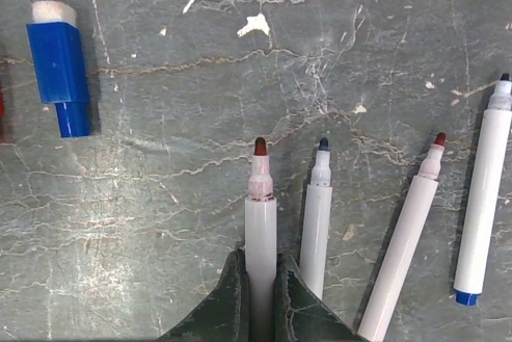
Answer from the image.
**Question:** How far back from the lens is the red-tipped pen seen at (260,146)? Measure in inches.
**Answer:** Around 4.5 in

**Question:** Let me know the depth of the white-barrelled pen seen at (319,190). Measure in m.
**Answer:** Around 0.141 m

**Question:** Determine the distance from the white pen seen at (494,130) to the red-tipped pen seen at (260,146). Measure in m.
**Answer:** Around 0.087 m

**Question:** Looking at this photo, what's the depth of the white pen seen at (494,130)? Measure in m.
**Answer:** Around 0.141 m

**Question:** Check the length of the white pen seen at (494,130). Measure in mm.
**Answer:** Around 84 mm

